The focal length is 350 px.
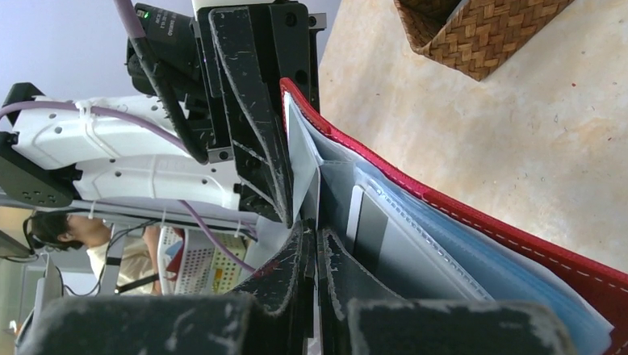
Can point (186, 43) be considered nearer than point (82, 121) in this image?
Yes

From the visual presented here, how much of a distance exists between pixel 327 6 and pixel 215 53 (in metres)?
0.585

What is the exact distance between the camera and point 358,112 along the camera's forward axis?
53.4cm

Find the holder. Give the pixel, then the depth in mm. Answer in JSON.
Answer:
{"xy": [548, 257], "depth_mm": 79}

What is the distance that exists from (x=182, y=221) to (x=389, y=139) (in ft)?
1.884

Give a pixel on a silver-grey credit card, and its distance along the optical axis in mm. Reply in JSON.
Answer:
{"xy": [371, 225], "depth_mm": 113}

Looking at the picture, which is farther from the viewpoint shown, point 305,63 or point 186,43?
point 186,43

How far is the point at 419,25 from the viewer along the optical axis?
33.8 cm

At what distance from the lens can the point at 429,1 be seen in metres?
0.349

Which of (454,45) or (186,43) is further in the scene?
(454,45)

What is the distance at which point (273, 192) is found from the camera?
19.1 cm

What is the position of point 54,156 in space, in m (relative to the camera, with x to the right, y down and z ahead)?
(-0.268, -0.022, 0.366)

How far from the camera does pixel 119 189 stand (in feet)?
1.443

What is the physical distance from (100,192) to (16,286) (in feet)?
13.470

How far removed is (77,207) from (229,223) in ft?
1.035

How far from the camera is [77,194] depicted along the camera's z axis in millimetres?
429

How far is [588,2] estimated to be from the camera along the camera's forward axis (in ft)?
0.813

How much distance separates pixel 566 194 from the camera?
0.786 ft

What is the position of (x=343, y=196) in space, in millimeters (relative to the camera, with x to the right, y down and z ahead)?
(11, 7, 125)
